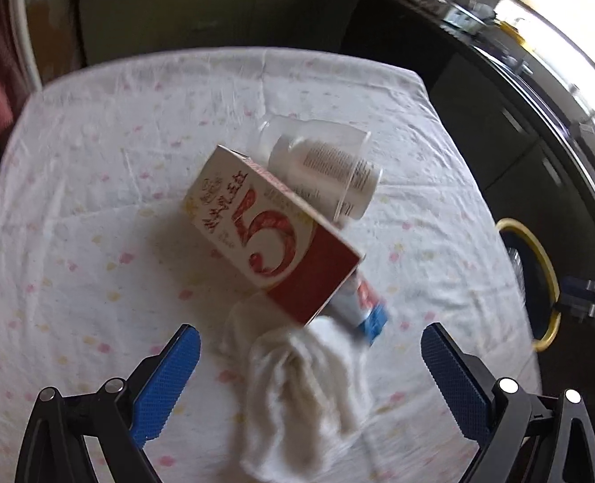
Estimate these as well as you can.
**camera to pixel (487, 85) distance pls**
About 0.58 m.

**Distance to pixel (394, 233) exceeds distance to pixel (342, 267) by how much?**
About 0.09 m.

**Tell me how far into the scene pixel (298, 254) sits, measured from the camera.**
About 0.15 m.

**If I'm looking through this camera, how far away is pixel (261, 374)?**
About 0.15 m.

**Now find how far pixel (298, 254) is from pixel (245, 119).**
About 0.18 m.

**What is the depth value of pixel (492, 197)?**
About 0.70 m.

